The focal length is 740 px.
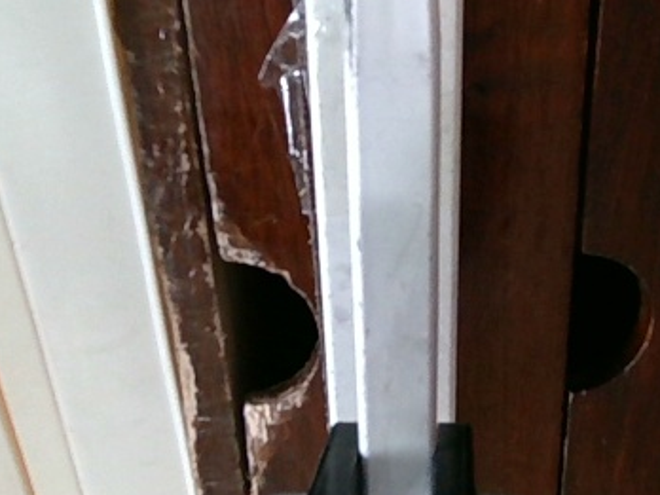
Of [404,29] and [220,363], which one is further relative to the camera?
[220,363]

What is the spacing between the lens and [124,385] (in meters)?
0.188

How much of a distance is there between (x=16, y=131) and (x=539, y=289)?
11.7 centimetres

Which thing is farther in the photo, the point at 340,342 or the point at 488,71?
the point at 340,342

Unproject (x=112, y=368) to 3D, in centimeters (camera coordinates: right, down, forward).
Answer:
(-5.0, 2.8, 18.5)

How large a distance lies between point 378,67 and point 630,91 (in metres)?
0.065

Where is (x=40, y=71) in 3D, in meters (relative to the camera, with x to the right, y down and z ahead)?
(-0.056, -0.035, 0.151)

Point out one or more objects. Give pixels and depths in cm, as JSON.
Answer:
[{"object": "cream strip", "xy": [14, 143], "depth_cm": 15.9}, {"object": "half-round notch", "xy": [275, 332], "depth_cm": 18.6}]

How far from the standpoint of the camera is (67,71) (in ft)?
0.494

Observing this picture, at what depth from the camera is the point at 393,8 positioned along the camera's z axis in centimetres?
11.1

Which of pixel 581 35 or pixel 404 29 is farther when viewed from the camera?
pixel 581 35

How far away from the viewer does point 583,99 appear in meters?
0.148

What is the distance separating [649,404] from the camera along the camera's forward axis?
7.32 inches

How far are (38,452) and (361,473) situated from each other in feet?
0.306

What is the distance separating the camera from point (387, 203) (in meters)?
0.124

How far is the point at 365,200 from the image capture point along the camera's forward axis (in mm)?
125

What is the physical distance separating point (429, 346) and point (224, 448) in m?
0.082

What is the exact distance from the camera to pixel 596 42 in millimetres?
144
